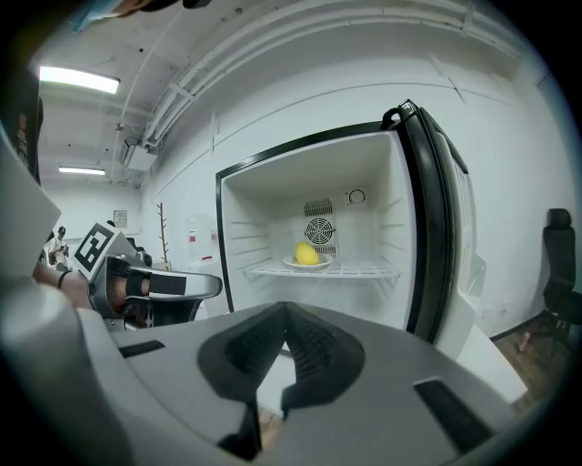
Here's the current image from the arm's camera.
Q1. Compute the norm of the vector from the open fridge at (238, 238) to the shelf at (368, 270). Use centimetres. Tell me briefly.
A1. Best guess: 31.4 centimetres.

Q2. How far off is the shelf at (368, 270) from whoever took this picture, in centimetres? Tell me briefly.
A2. Its depth is about 24.7 centimetres.

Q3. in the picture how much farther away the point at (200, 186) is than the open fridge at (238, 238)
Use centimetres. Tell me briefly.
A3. It's 105.2 centimetres deeper.

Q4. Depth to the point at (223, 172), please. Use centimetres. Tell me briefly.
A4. 30.6 centimetres or so.

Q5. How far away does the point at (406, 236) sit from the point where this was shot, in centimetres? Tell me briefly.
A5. 17.2 centimetres or so.

